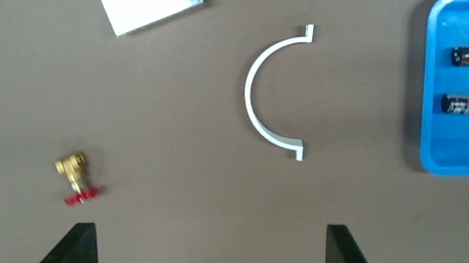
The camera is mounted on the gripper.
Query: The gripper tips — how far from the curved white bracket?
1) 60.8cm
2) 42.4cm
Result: 2)
